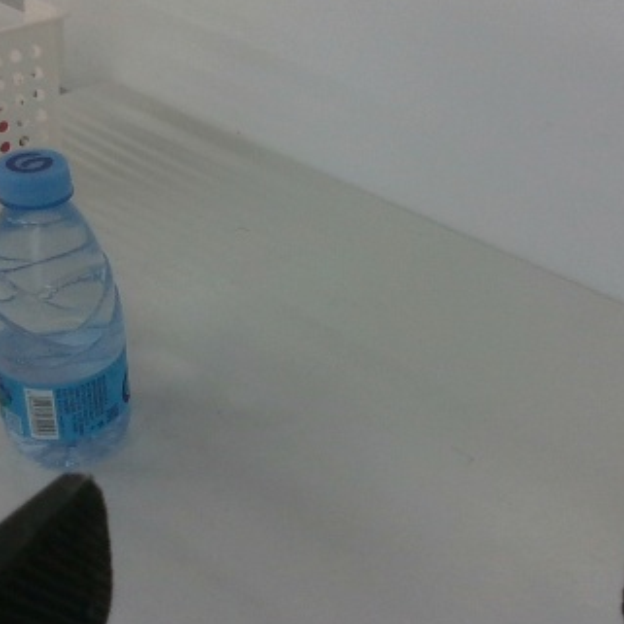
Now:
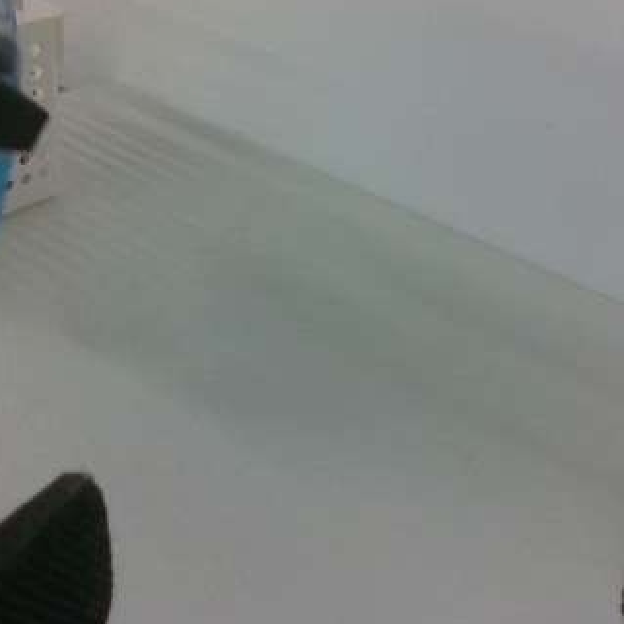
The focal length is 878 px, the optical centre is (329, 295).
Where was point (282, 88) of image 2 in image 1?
[282, 89]
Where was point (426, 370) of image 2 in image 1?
[427, 370]
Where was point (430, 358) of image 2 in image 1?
[431, 358]
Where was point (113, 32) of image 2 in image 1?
[113, 33]
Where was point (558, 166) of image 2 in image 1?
[559, 165]
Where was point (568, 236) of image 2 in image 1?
[569, 236]
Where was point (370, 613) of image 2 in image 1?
[371, 614]
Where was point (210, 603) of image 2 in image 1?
[210, 604]
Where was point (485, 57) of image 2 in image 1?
[485, 56]
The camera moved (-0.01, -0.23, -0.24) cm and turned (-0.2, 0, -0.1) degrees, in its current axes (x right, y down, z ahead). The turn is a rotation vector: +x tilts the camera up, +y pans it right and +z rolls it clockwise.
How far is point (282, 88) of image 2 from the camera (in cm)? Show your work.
Match in image 1: (282, 89)
Lens distortion: small
Without the rotation = (282, 89) rotated by (0.2, 0, 0.1) degrees = (282, 86)
Shift in y = 86 - 88 = -2 px, too small to triangulate
Estimated depth ≈ 77.2 cm
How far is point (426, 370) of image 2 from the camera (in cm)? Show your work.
Match in image 1: (427, 370)
Lens distortion: small
Without the rotation = (427, 370) rotated by (0.2, 0, 0.1) degrees = (427, 367)
Shift in y = 367 - 370 = -3 px, too small to triangulate
Estimated depth ≈ 56.4 cm
